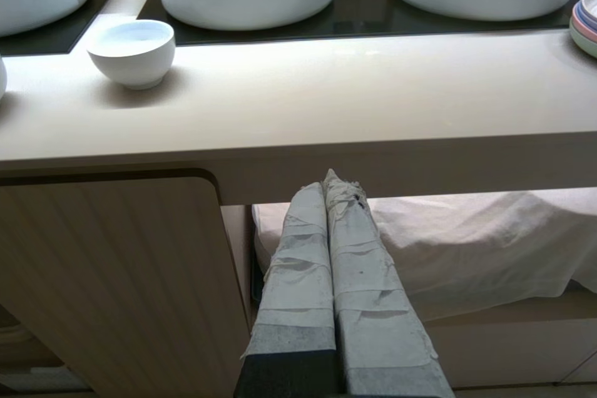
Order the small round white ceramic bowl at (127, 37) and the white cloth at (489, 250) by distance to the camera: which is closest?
The small round white ceramic bowl.
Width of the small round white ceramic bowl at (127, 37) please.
Roughly 10.0 centimetres.
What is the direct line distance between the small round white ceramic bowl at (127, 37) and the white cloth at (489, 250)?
Roughly 69.5 centimetres.
